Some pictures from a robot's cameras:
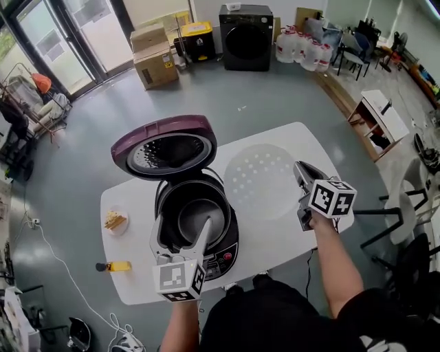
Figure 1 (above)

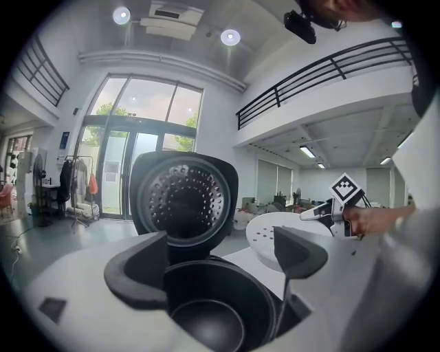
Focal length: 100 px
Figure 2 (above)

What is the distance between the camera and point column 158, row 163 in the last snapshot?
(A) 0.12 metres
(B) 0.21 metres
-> (B) 0.21 metres
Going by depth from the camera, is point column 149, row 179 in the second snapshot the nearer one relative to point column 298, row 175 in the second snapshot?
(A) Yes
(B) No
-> (A) Yes
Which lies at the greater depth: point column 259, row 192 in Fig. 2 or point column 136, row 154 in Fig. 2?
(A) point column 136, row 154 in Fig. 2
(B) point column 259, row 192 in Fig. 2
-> (B) point column 259, row 192 in Fig. 2
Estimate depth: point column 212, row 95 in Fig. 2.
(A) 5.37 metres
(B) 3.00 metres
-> (B) 3.00 metres
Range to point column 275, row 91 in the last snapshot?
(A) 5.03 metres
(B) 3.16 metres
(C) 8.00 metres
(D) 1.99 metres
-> (D) 1.99 metres
